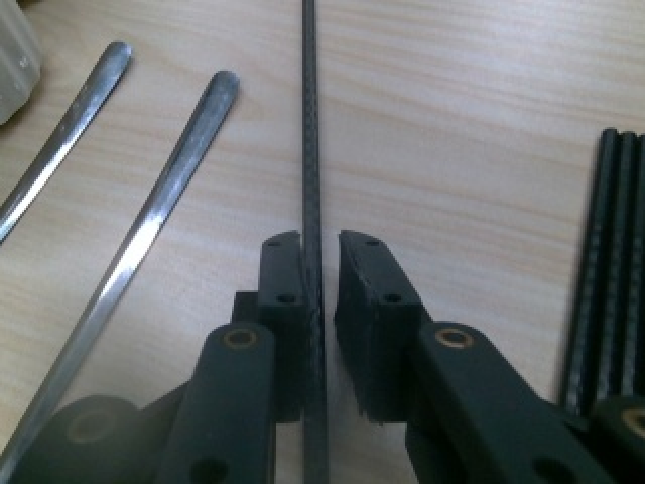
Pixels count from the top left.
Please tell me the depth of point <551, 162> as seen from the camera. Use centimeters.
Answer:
Maybe 13.5 cm.
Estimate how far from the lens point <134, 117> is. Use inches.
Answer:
Roughly 5.4 in.
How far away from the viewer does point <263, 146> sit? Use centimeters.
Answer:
It's 13.4 cm away.
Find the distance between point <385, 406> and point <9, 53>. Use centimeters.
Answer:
Roughly 14.1 cm.
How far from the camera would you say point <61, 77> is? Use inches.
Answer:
Somewhere near 5.6 in.
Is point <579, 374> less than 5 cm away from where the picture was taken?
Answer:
no
